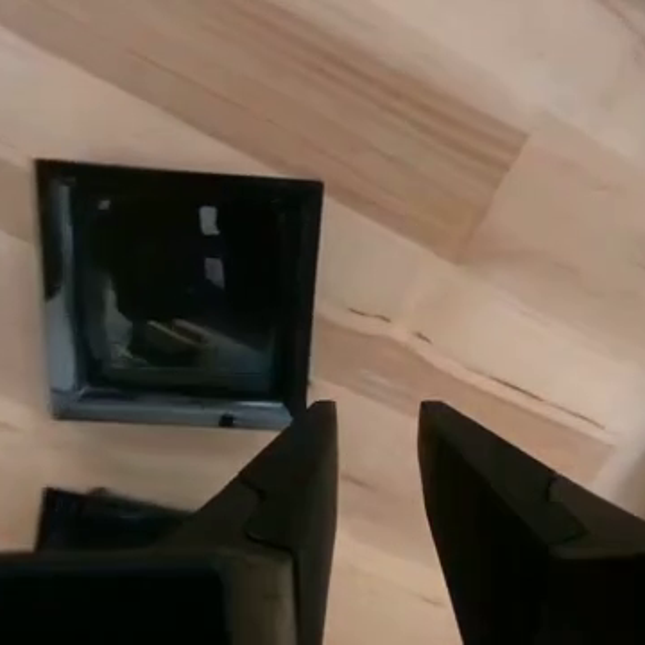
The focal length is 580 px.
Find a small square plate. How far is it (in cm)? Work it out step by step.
Position in the image: (178, 296)
Edge pixels: (44, 289), (312, 307)
Size in the image = √((312 - 44)² + (307 - 289)²) = 269 px
Physical size ≈ 6.7 cm
Depth = focal length × physical size / size in the image = 580 × 6.7 / 269 = 14.4 cm
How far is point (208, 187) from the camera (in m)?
0.138
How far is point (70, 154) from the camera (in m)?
0.135
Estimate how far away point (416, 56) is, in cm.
13.4
